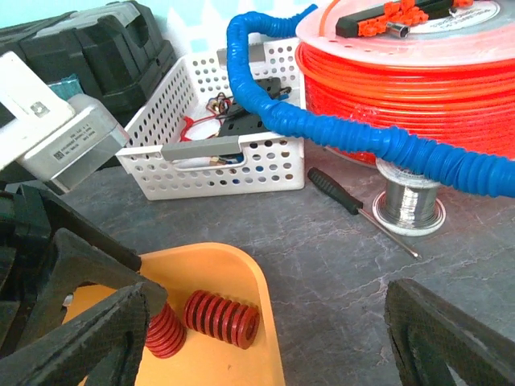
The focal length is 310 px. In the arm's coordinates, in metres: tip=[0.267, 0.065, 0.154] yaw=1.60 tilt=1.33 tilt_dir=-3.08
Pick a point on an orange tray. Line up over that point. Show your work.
Orange tray: at (219, 268)
Spot straight below the gripper: below the image
Error right in the image: about -0.046 m
Error up in the image: about 0.086 m
Image right, in the arm's axes = (cos(yaw), sin(yaw)) = (cos(1.60), sin(1.60)) = (-0.029, 1.000)
Image up, in the arm's axes = (-sin(yaw), cos(yaw)) = (-1.000, -0.029)
Move = error right * image right + error up * image up = -0.046 * (-0.029, 1.000) + 0.086 * (-1.000, -0.029) = (-0.085, -0.048) m
Target = tip + move = (0.267, 0.065) + (-0.085, -0.048) = (0.182, 0.017) m
Distance to move = sqrt((-0.085)^2 + (-0.048)^2) = 0.098 m
Lined up before the move (within 0.02 m)? 0.098 >= 0.02, so no
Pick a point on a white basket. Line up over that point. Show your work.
White basket: at (272, 165)
Spot straight below the gripper: below the image
Error right in the image: about -0.005 m
Error up in the image: about 0.214 m
Image right, in the arm's axes = (cos(yaw), sin(yaw)) = (cos(1.60), sin(1.60)) = (-0.029, 1.000)
Image up, in the arm's axes = (-sin(yaw), cos(yaw)) = (-1.000, -0.029)
Move = error right * image right + error up * image up = -0.005 * (-0.029, 1.000) + 0.214 * (-1.000, -0.029) = (-0.214, -0.011) m
Target = tip + move = (0.267, 0.065) + (-0.214, -0.011) = (0.053, 0.054) m
Distance to move = sqrt((-0.214)^2 + (-0.011)^2) = 0.214 m
Lined up before the move (within 0.02 m)? 0.214 >= 0.02, so no
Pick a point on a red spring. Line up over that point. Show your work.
Red spring: at (231, 322)
Spot straight below the gripper: below the image
Error right in the image: about -0.040 m
Error up in the image: about 0.056 m
Image right, in the arm's axes = (cos(yaw), sin(yaw)) = (cos(1.60), sin(1.60)) = (-0.029, 1.000)
Image up, in the arm's axes = (-sin(yaw), cos(yaw)) = (-1.000, -0.029)
Move = error right * image right + error up * image up = -0.040 * (-0.029, 1.000) + 0.056 * (-1.000, -0.029) = (-0.055, -0.042) m
Target = tip + move = (0.267, 0.065) + (-0.055, -0.042) = (0.212, 0.023) m
Distance to move = sqrt((-0.055)^2 + (-0.042)^2) = 0.069 m
Lined up before the move (within 0.02 m)? 0.069 >= 0.02, so no
